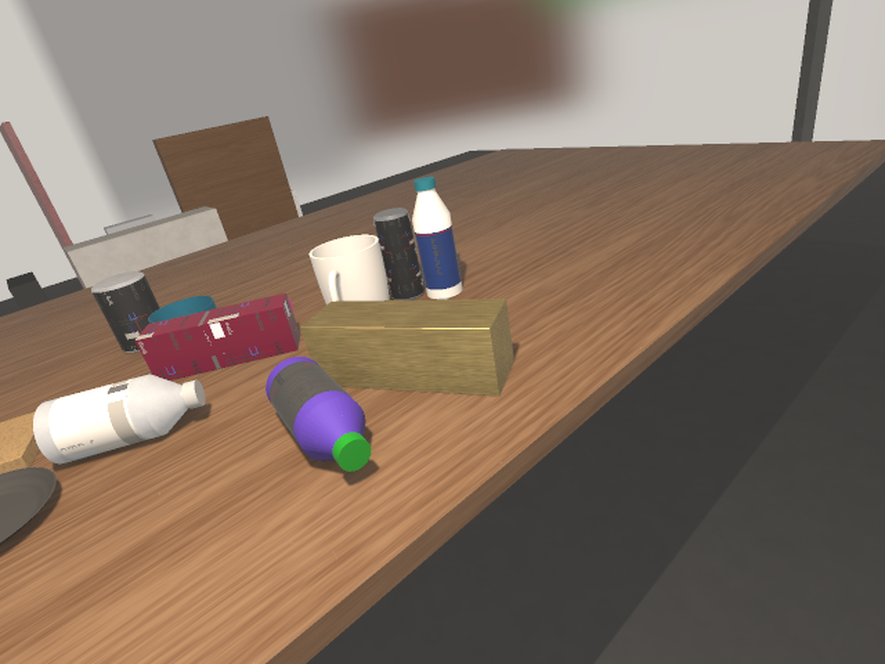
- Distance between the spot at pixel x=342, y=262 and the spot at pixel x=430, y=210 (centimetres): 14.7
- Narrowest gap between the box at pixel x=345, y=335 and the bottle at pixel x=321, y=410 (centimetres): 1.7
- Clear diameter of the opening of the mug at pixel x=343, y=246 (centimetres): 9.1
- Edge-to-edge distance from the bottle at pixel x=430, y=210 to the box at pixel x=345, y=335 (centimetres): 17.1
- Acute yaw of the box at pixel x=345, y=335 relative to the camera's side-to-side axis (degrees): 20
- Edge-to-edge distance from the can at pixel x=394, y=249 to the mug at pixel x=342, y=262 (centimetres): 1.2
